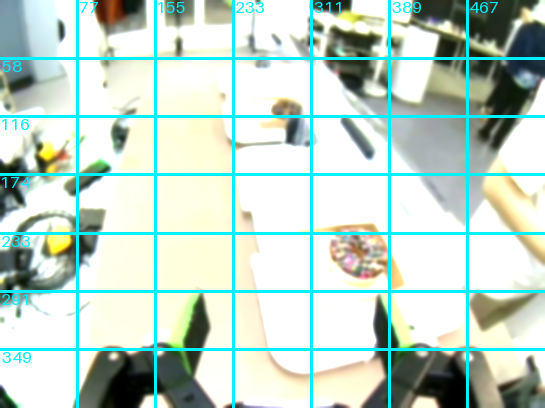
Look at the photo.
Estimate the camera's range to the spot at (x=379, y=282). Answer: Around 0.44 metres.
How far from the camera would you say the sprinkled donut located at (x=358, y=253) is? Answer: Around 0.44 metres.
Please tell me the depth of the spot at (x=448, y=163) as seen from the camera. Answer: Around 2.35 metres.
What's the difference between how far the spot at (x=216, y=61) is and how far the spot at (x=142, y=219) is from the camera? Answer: Around 3.04 metres.
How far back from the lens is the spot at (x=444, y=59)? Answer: Around 4.46 metres.
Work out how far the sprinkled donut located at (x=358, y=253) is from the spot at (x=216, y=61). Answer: Around 3.76 metres.
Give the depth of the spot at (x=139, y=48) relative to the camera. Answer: Around 3.87 metres.
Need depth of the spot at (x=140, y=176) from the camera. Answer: Around 0.60 metres.
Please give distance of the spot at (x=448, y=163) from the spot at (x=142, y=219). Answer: Around 2.57 metres.
